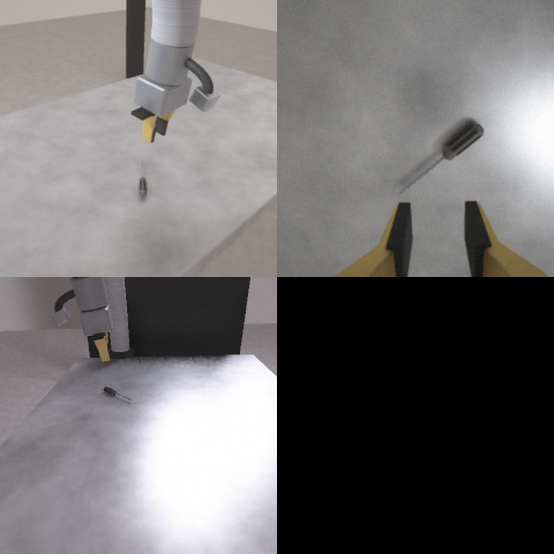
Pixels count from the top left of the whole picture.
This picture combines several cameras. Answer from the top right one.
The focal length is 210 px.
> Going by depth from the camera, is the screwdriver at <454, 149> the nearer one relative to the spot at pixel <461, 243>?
Yes.
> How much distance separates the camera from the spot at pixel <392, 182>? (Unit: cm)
20.7
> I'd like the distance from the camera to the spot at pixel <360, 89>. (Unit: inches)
6.9
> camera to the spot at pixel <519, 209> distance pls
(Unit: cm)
21.2
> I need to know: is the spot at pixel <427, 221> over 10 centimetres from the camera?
Yes.
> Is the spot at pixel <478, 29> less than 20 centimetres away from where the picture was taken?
Yes.
